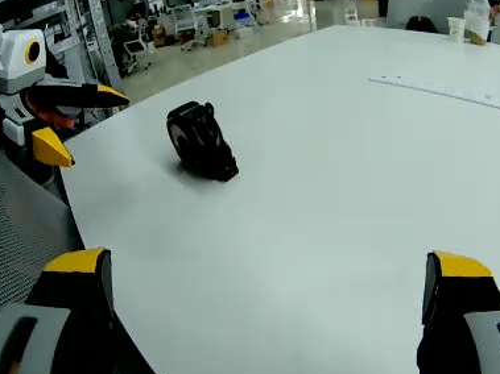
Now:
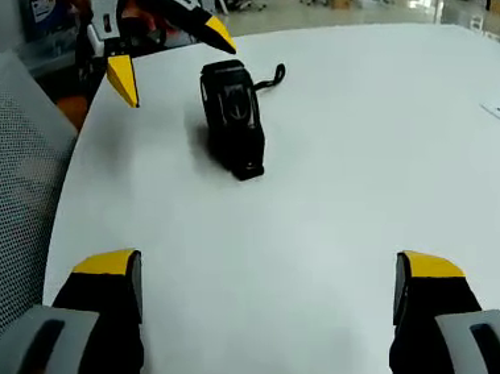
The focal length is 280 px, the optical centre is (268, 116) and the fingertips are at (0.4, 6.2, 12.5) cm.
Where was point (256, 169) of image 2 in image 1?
[233, 170]
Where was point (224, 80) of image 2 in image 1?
[193, 116]
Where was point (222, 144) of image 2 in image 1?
[203, 161]
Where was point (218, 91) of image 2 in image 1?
[191, 124]
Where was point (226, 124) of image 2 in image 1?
[203, 145]
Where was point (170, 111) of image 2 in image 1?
[143, 161]
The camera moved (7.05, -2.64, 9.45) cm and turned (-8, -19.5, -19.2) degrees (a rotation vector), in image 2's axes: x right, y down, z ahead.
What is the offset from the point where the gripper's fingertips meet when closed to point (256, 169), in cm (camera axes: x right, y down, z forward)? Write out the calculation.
Same point in image 1: (233, 170)
Lens distortion: small
Corrected for the turn = (233, 170) rotated by (8, 19.5, 19.2) degrees = (318, 132)
Parallax in x = 318 - 256 = 62 px
Pixels from centre = 318 - 268 = 50 px
Depth = (focal length * move right - pixels from centre * move ahead) / parallax = (280 * 7.05 - 50 * 9.45) / 62 = (1974 - 472.5) / 62 = 1501.5 / 62 = 24.2 cm
Right of the camera = (x - centre x) * depth / focal length = (256 - 268) * 24.2 / 280 = -1.0 cm
Down from the camera = (y - centre y) * depth / focal length = (169 - 116) * 24.2 / 280 = 4.6 cm
From the fingertips = (right, down, depth) - fingertips = (-1.0, 4.6, 24.2) - (0.4, 6.2, 12.5) = (-1.4, -1.6, 11.7) cm
Between the fingers? no
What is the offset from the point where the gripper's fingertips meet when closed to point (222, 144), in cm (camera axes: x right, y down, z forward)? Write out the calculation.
Same point in image 1: (203, 161)
Lens distortion: small
Corrected for the turn = (203, 161) rotated by (8, 19.5, 19.2) degrees = (294, 114)
Parallax in x = 294 - 222 = 72 px
Pixels from centre = 294 - 268 = 26 px
Depth = (focal length * move right - pixels from centre * move ahead) / parallax = (280 * 7.05 - 26 * 9.45) / 72 = (1974 - 245.7) / 72 = 1728.3 / 72 = 24.0 cm
Right of the camera = (x - centre x) * depth / focal length = (222 - 268) * 24.0 / 280 = -3.9 cm
Down from the camera = (y - centre y) * depth / focal length = (144 - 116) * 24.0 / 280 = 2.4 cm
From the fingertips = (right, down, depth) - fingertips = (-3.9, 2.4, 24.0) - (0.4, 6.2, 12.5) = (-4.3, -3.8, 11.5) cm
Between the fingers? no
